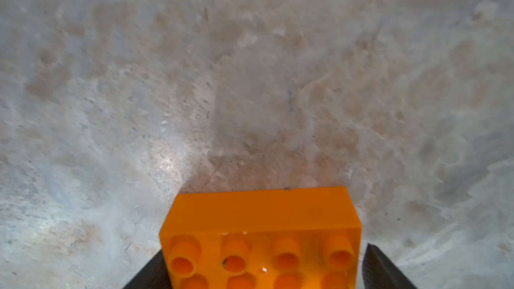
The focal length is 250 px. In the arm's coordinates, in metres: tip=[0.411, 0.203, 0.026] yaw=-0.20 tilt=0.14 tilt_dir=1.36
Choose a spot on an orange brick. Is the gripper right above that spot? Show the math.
Orange brick: at (259, 249)
Spot straight below the gripper: (267, 256)
Error right in the image ≈ -0.002 m
Error up in the image ≈ 0.015 m
Image right, in the arm's axes = (cos(yaw), sin(yaw)) = (cos(-0.20), sin(-0.20)) = (0.980, -0.199)
Image up, in the arm's axes = (-sin(yaw), cos(yaw)) = (0.199, 0.980)
Move = error right × image right + error up × image up = -0.002 × (0.980, -0.199) + 0.015 × (0.199, 0.980) = (0.001, 0.015) m
Target = tip + move = (0.411, 0.203) + (0.001, 0.015) = (0.412, 0.218) m
Length of the move = √(0.001² + 0.015²) = 0.015 m
Lined up (within 0.02 m)? 0.015 < 0.02, so yes
